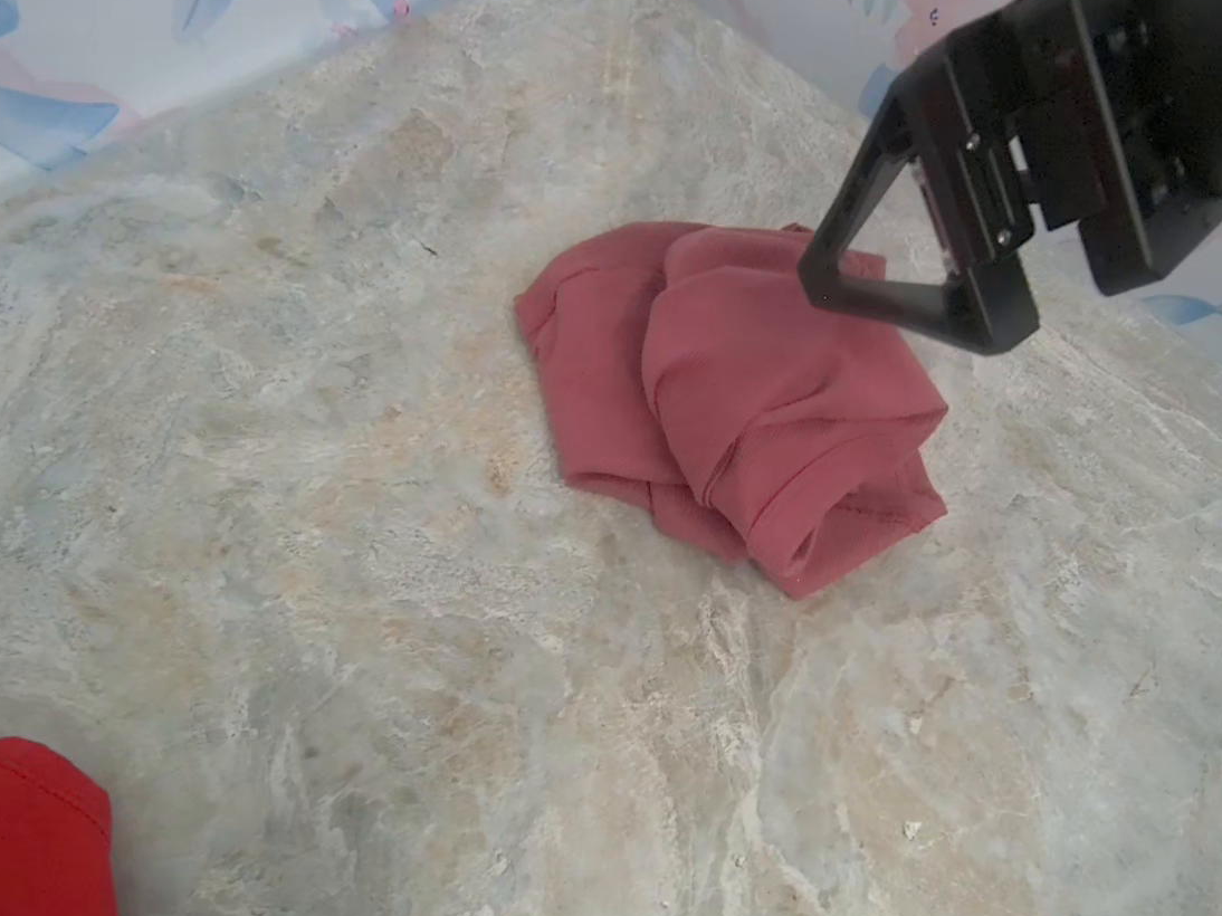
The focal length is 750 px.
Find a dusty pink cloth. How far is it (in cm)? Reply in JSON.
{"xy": [747, 413], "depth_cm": 30.8}
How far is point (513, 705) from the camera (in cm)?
30.9
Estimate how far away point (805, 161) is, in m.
0.500
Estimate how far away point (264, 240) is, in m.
0.396
